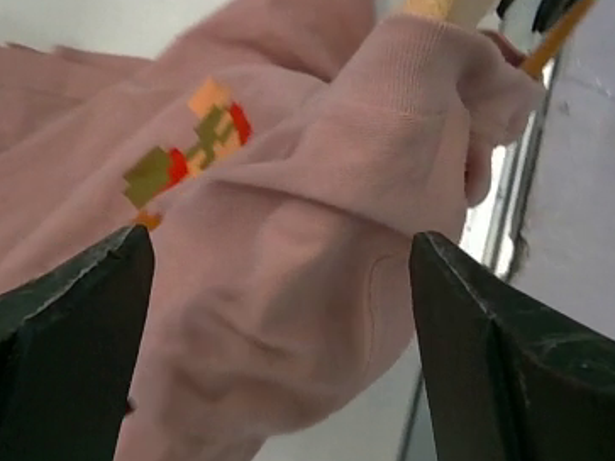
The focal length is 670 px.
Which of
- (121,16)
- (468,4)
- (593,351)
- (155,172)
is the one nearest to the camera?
(593,351)

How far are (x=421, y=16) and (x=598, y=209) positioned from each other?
337 mm

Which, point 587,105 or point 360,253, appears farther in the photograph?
point 587,105

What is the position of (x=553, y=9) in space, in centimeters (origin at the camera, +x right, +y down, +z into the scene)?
(8.3, -7.5, 22.0)

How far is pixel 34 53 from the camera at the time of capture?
41.7cm

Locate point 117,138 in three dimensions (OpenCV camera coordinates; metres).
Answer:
(-0.121, -0.059, 0.419)

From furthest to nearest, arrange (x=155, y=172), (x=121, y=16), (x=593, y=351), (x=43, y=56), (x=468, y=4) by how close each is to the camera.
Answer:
(x=121, y=16)
(x=43, y=56)
(x=155, y=172)
(x=468, y=4)
(x=593, y=351)

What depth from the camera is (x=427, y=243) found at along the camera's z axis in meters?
0.13

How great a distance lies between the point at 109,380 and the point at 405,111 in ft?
0.28

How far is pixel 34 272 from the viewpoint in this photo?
39.6cm

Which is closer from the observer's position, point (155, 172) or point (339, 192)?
point (339, 192)

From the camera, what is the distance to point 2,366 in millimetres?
82

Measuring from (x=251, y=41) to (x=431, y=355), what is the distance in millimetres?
341

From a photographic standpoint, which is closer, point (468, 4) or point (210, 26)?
point (468, 4)

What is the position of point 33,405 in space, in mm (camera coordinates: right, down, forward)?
(-37, 23, 91)

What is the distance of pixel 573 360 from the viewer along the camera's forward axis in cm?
7.8

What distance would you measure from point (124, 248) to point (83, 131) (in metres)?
0.31

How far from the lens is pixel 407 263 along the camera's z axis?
178 mm

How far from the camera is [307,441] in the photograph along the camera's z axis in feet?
1.44

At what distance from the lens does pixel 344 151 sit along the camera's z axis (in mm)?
155

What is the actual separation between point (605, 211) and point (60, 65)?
366mm

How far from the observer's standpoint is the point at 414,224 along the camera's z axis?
0.538 ft
